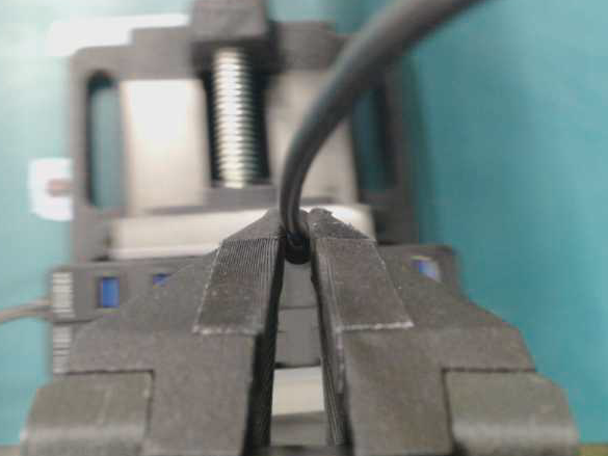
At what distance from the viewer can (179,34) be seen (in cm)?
31.3

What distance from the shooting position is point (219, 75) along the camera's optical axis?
297 mm

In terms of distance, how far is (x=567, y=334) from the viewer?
0.324 meters

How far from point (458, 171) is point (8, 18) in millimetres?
237

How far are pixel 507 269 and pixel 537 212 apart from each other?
0.109ft

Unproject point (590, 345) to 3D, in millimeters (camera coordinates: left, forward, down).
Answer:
(-137, 324, 56)

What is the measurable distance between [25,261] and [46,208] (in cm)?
2.7

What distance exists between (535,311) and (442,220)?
0.204 ft

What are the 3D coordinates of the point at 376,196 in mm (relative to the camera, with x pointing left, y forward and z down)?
(-35, 322, -15)

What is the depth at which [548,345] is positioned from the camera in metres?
0.323

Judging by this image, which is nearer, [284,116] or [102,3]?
[284,116]

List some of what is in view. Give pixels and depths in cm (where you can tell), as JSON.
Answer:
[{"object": "cable", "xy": [329, 108]}, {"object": "vise", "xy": [235, 98], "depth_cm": 29.2}]

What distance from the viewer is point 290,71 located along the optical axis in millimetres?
311

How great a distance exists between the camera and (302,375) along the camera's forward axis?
25.6cm

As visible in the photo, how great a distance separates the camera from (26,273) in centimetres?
31.2

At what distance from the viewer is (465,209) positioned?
0.333 metres

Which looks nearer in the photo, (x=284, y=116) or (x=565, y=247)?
(x=284, y=116)

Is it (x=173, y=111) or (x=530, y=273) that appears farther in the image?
(x=530, y=273)
